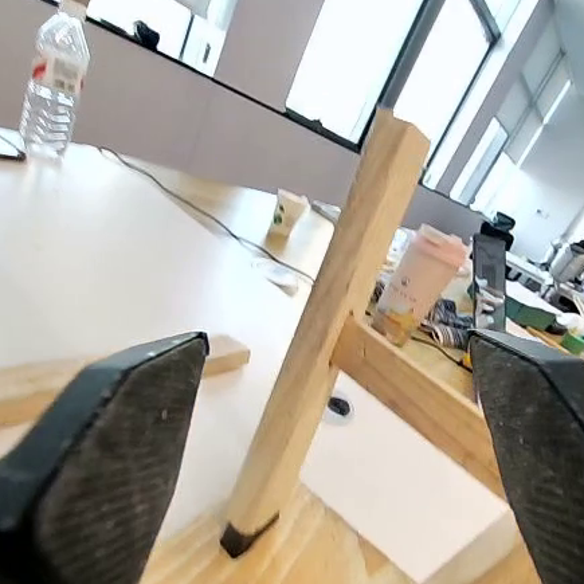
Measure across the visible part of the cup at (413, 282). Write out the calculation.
Real size: about 7.3 cm
Edge pixels: (395, 271), (437, 297)
Apparent size = sqrt((437 - 395)^2 + (297 - 271)^2) = 49 px
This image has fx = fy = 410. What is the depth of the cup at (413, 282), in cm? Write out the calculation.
Depth = focal length * real size / apparent size = 410 * 7.3 / 49 = 61.1 cm
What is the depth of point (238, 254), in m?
0.702
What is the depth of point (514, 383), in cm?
7.8
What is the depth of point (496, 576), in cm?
15.7
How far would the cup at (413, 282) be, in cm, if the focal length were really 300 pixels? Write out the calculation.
Depth = focal length * real size / apparent size = 300 * 7.3 / 49 = 44.7 cm
